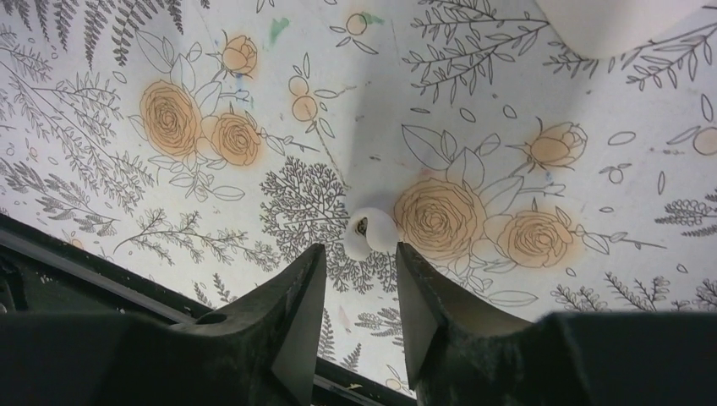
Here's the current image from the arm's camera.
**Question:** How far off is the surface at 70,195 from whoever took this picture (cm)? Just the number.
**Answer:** 23.9

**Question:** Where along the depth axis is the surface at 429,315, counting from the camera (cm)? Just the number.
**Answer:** 7.9

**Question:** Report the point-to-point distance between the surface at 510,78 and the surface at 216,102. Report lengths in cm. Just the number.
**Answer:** 13.4

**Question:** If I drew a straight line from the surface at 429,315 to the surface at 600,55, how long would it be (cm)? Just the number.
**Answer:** 10.9

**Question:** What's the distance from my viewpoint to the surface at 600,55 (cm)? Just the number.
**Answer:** 12.3

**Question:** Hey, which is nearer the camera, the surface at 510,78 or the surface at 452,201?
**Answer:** surface at 510,78

